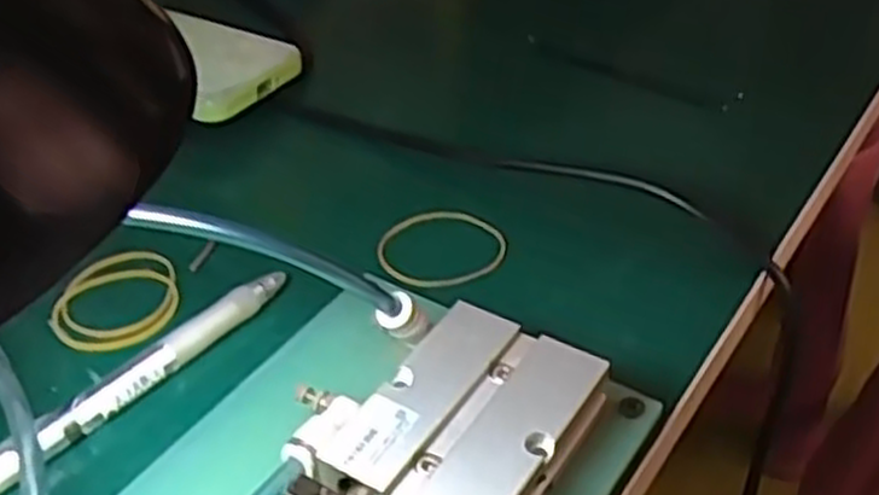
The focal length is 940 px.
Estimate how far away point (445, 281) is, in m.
0.371
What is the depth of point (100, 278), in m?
0.350
